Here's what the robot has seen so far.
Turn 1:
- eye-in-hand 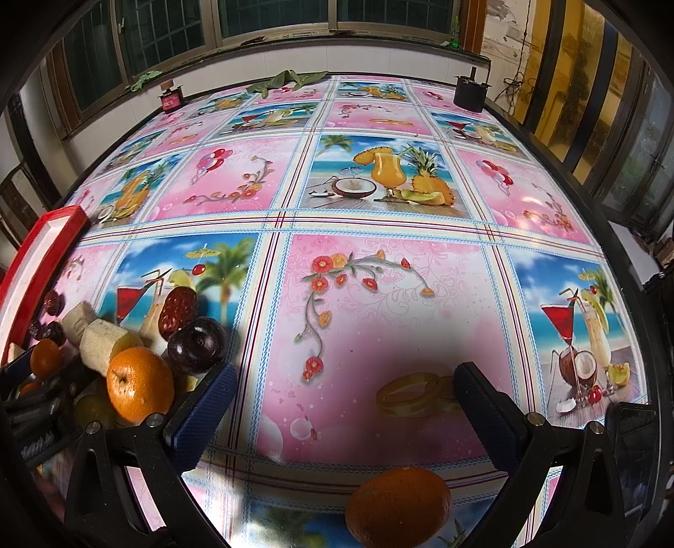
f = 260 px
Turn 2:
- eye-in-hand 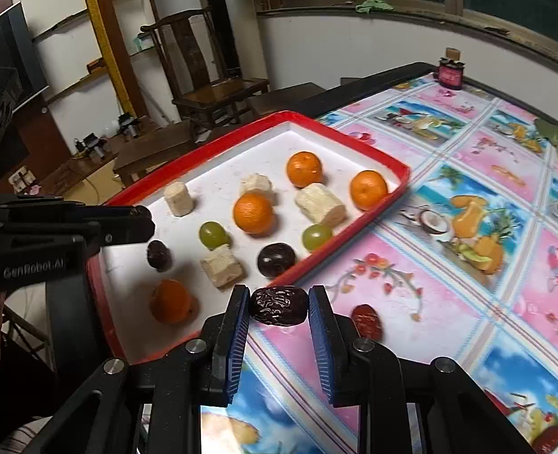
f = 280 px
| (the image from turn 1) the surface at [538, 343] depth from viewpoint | 117 mm |
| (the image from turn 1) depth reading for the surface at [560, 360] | 110 mm |
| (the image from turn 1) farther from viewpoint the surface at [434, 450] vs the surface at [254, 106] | the surface at [254, 106] |
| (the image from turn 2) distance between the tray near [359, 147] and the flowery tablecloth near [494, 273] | 189 mm |
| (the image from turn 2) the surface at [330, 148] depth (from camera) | 316 mm |
